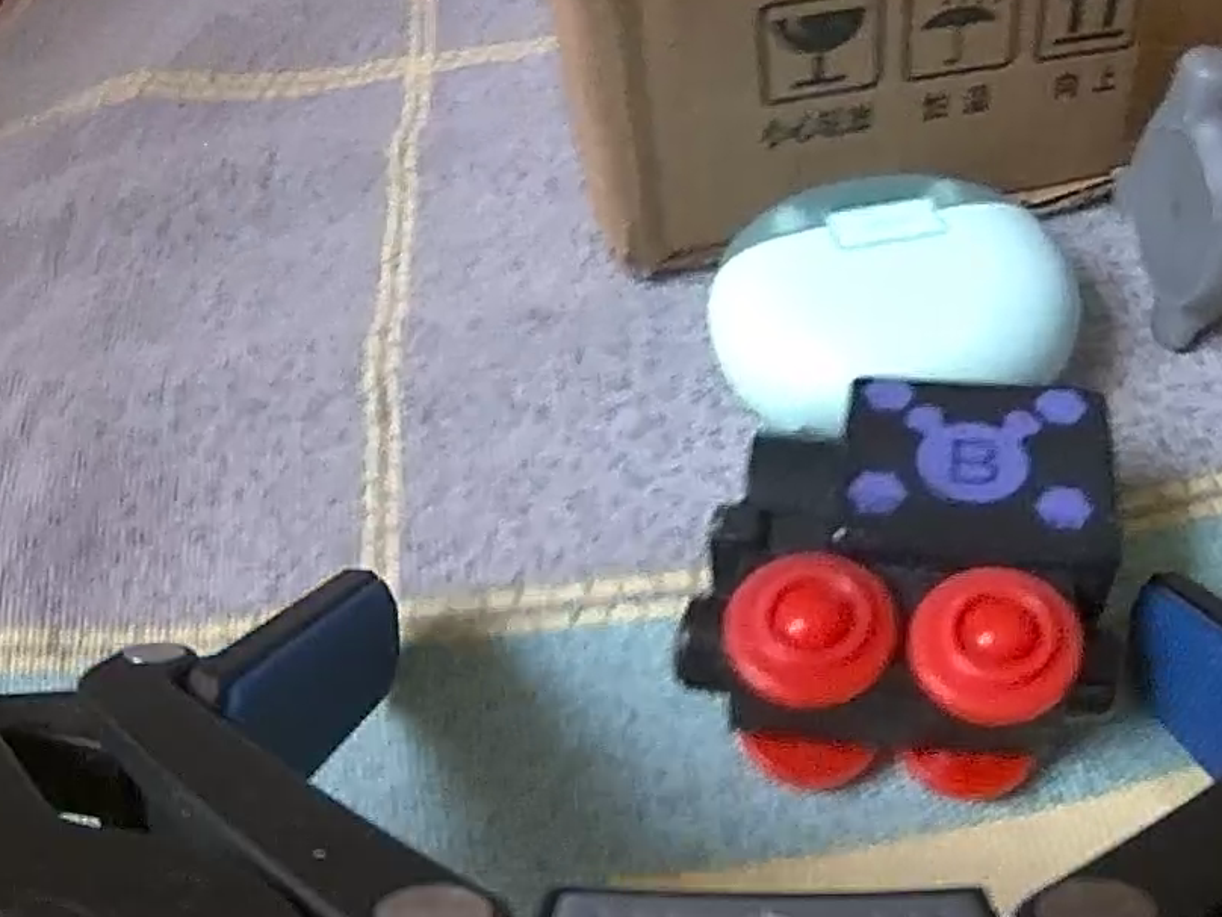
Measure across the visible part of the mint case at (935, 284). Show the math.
Physical size ≈ 5.8 cm
Edges: (709, 340), (1063, 254)
Size in the image = sqrt((1063 - 709)^2 + (340 - 254)^2) = 364 px
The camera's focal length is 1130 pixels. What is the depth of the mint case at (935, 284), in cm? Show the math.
Depth = focal length * physical size / size in the image = 1130 * 5.8 / 364 = 18.0 cm
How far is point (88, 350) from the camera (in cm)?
18.9
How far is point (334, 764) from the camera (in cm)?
13.9
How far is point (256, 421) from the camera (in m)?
0.181
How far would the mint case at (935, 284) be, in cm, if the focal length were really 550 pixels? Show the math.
Depth = focal length * physical size / size in the image = 550 * 5.8 / 364 = 8.8 cm
